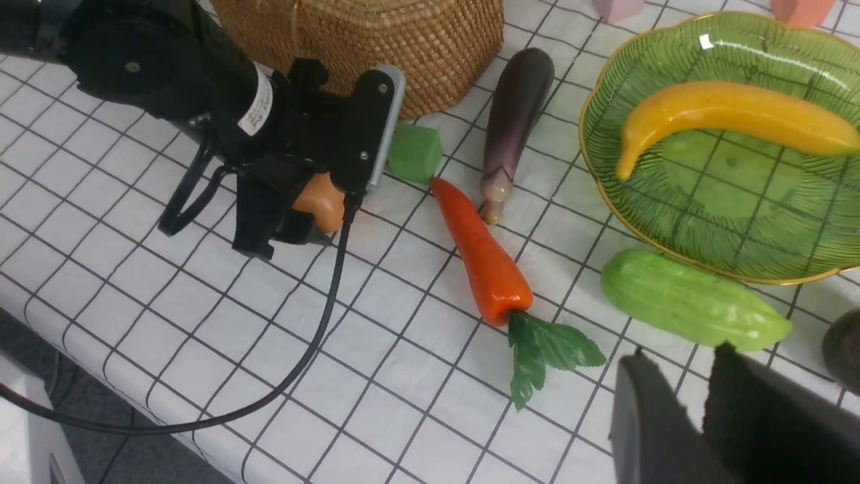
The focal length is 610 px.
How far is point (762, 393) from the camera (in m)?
0.093
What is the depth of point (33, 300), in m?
0.511
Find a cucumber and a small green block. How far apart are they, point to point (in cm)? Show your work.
Cucumber: pixel (693, 308), depth ~ 40.6 cm
Small green block: pixel (413, 152), depth ~ 49.8 cm
Offset across the image ~ 22.4 cm
Depth offset = 49.8 - 40.6 = 9.2 cm
Distance = sqrt(offset across the image**2 + depth offset**2) = sqrt(22.4**2 + 9.2**2) = 24.2 cm
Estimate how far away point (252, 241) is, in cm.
41.1
